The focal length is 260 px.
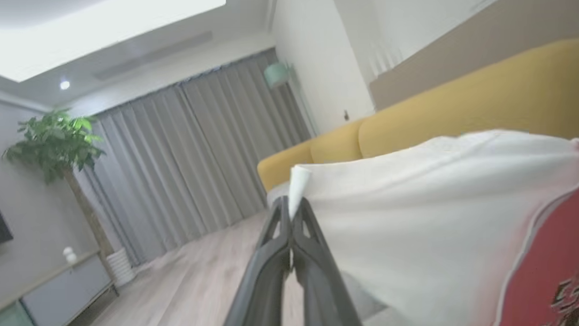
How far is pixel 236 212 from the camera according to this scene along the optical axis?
3.601m

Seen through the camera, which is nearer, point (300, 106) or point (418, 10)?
point (418, 10)

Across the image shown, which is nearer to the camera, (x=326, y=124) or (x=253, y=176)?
(x=326, y=124)

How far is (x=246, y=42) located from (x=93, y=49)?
1.784 m

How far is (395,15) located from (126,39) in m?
2.539

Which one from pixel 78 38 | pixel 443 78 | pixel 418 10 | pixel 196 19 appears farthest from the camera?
pixel 196 19

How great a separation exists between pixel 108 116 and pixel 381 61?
3.365 meters

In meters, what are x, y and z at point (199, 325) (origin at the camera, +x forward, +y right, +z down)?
(1.294, -0.472, 0.855)

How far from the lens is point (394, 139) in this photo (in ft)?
4.288

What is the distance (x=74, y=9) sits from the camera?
6.964 feet

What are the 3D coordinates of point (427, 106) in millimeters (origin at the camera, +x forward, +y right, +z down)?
(1037, 541, -223)

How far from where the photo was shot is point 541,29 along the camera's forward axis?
820 mm

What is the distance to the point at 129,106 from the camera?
3.442 m

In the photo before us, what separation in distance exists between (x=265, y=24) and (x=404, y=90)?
2.674 m

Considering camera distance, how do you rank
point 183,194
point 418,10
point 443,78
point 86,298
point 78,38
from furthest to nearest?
1. point 183,194
2. point 78,38
3. point 86,298
4. point 418,10
5. point 443,78

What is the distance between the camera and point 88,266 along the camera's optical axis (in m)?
2.161

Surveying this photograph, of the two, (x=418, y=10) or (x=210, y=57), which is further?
(x=210, y=57)

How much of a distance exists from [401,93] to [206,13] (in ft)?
7.692

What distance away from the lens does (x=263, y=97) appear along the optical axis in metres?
3.713

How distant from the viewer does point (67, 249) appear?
2292mm

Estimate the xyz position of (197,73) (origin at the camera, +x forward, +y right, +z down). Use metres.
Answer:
(3.543, -1.219, -1.184)

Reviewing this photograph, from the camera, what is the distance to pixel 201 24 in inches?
120.41

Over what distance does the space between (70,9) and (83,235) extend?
2.214 meters
